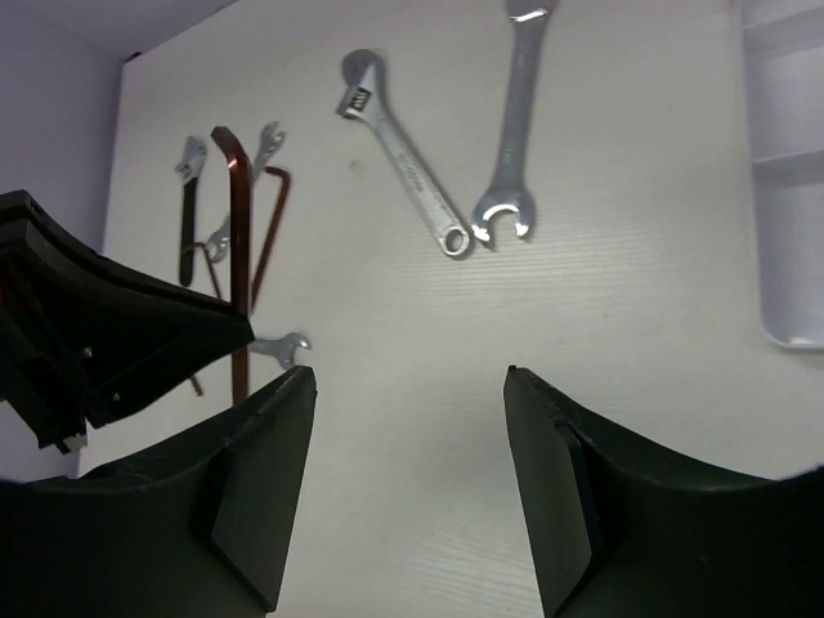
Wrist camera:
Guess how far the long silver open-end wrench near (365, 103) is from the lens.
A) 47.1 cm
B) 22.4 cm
A
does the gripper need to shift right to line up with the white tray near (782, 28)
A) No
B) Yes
B
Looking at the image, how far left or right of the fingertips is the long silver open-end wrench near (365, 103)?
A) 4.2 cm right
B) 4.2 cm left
B
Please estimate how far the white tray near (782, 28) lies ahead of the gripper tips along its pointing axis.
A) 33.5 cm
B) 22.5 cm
B
